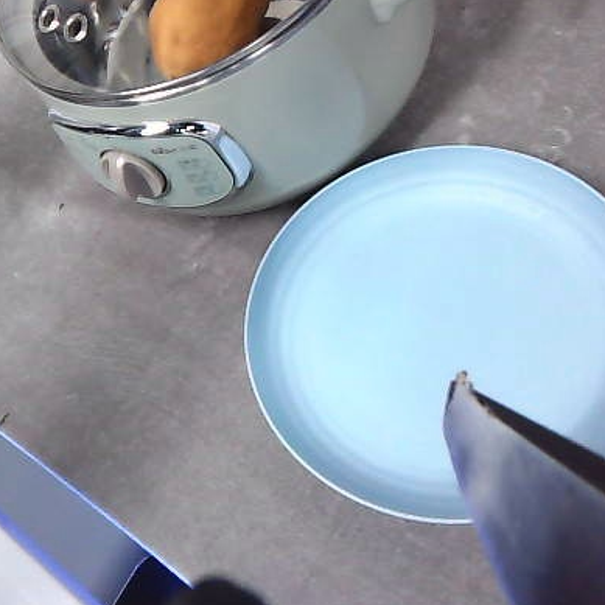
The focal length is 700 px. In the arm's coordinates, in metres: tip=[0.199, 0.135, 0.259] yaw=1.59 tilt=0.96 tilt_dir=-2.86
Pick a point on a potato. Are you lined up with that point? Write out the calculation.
Potato: at (207, 6)
Spot straight below the gripper: (381, 575)
Error right in the picture ≈ -0.047 m
Error up in the picture ≈ 0.287 m
Picture right, in the arm's axes = (cos(yaw), sin(yaw)) = (cos(1.59), sin(1.59)) = (-0.019, 1.000)
Picture up, in the arm's axes = (-sin(yaw), cos(yaw)) = (-1.000, -0.019)
Move = error right × picture right + error up × picture up = -0.047 × (-0.019, 1.000) + 0.287 × (-1.000, -0.019) = (-0.286, -0.052) m
Target = tip + move = (0.199, 0.135) + (-0.286, -0.052) = (-0.087, 0.083) m
Length of the move = √((-0.286)² + (-0.052)²) = 0.291 m
Lined up (within 0.02 m)? 0.291 ≥ 0.02, so no
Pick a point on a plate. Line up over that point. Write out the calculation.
Plate: at (456, 330)
Spot straight below the gripper: (381, 575)
Error right in the picture ≈ 0.055 m
Error up in the picture ≈ 0.113 m
Picture right, in the arm's axes = (cos(yaw), sin(yaw)) = (cos(1.59), sin(1.59)) = (-0.019, 1.000)
Picture up, in the arm's axes = (-sin(yaw), cos(yaw)) = (-1.000, -0.019)
Move = error right × picture right + error up × picture up = 0.055 × (-0.019, 1.000) + 0.113 × (-1.000, -0.019) = (-0.114, 0.053) m
Target = tip + move = (0.199, 0.135) + (-0.114, 0.053) = (0.085, 0.188) m
Length of the move = √((-0.114)² + 0.053²) = 0.126 m
Lined up already (within 0.02 m)? 0.126 ≥ 0.02, so no
